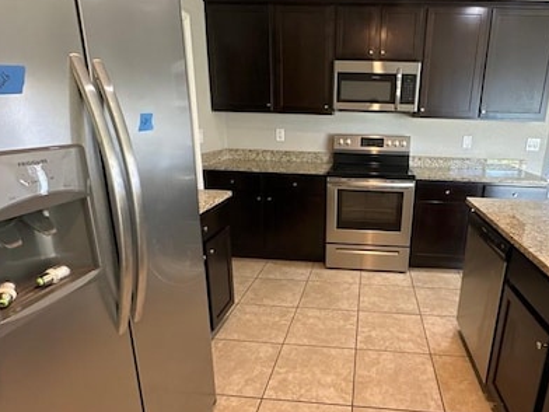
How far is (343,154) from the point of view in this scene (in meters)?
3.67

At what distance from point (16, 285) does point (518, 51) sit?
369 cm

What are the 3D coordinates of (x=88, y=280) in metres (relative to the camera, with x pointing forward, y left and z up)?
(1.01, 0.44, -0.19)

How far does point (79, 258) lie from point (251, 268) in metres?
2.54

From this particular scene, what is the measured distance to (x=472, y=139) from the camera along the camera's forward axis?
344 cm

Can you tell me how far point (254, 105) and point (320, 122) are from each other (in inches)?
26.3

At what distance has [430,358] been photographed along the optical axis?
2.07 m

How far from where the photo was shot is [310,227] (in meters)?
3.43

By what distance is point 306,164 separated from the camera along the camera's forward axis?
3.66 m

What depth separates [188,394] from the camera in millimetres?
1566

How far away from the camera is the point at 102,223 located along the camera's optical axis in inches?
40.6

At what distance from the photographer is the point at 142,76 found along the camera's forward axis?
3.94 feet

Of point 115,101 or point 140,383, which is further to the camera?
point 140,383

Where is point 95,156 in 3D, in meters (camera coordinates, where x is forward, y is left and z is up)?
(0.99, 0.41, 0.11)

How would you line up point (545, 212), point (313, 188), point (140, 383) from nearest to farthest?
point (140, 383), point (545, 212), point (313, 188)

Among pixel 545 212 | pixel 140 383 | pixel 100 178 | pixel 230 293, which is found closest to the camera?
pixel 100 178

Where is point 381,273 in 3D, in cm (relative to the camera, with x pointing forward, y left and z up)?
(328, -101, -63)

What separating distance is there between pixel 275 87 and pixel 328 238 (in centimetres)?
148

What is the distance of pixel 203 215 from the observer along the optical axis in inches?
83.5

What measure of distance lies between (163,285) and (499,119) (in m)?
3.21

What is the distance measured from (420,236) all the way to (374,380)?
163cm

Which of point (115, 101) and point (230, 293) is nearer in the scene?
point (115, 101)

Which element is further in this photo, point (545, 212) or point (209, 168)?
point (209, 168)
